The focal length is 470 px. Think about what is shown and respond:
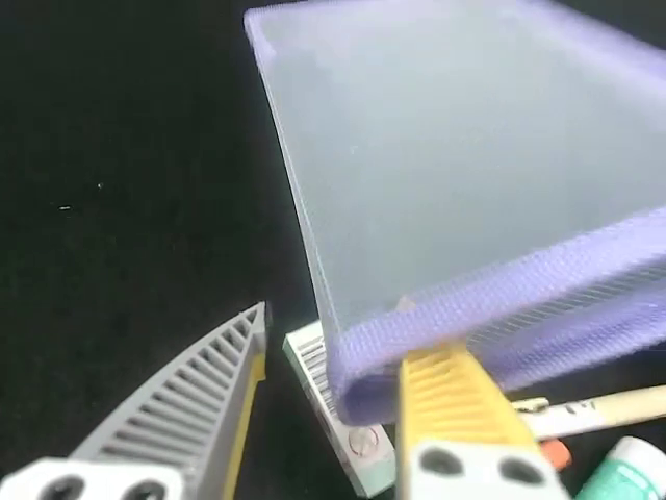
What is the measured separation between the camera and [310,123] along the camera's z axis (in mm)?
263

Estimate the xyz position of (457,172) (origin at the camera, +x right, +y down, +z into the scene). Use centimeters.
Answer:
(6.3, -3.9, 23.9)

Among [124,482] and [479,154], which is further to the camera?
[479,154]

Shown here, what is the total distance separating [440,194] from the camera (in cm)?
23.1

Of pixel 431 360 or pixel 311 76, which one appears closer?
pixel 431 360

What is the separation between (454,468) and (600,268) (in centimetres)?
6.7

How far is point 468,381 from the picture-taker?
98mm

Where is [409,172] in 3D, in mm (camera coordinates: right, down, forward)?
(39, -40, 241)

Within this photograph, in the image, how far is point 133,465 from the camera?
0.079 meters

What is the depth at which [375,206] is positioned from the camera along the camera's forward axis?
22.9 centimetres

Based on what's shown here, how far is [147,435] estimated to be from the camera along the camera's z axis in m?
0.085

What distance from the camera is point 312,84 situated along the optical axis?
28.2 centimetres

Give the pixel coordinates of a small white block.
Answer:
[337,421]

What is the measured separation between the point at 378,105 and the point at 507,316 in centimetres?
18.7

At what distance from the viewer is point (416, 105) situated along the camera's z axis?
0.269m

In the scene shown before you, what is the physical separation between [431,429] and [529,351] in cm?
5.1

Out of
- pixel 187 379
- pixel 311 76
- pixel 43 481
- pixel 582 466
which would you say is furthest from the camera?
pixel 311 76

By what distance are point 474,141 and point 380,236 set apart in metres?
0.082
